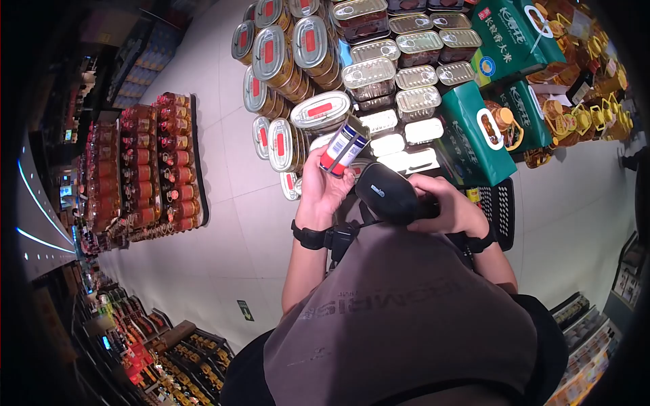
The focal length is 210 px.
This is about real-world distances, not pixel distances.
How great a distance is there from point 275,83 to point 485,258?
1.626 ft

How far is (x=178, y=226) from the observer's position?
155.6 centimetres

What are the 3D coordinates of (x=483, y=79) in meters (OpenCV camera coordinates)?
(0.403, -0.327, 0.382)

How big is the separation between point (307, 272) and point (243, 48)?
54.3 centimetres

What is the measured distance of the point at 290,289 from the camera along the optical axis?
36.0 centimetres

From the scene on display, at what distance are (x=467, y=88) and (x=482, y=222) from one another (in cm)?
30.6

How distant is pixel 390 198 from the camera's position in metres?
0.27

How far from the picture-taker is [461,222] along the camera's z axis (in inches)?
10.48

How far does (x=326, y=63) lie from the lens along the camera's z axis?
0.33 meters

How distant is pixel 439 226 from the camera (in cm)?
26.4

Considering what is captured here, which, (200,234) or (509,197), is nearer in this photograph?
(509,197)

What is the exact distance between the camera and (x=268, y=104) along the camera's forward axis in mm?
440

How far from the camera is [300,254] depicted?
0.35m

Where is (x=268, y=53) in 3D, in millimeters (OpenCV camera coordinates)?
(-128, -285, 313)

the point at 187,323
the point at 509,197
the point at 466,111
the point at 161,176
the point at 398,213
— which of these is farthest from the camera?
the point at 187,323

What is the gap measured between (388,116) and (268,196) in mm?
1400

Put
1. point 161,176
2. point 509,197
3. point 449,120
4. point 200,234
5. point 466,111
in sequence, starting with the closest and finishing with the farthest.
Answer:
point 466,111
point 449,120
point 509,197
point 161,176
point 200,234

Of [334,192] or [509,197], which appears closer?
[334,192]

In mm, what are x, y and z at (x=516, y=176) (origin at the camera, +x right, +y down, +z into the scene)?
(1354, -180, 1096)

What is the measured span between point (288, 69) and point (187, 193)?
6.109ft

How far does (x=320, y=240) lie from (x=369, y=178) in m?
0.14

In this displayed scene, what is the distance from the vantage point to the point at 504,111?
1.052ft

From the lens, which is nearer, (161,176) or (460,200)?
(460,200)
